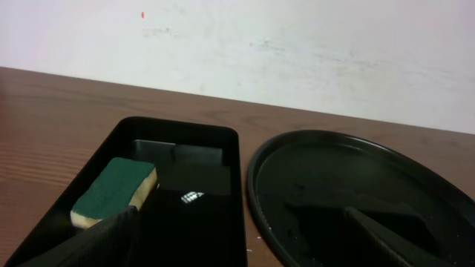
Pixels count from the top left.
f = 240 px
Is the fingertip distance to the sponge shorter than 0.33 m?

yes

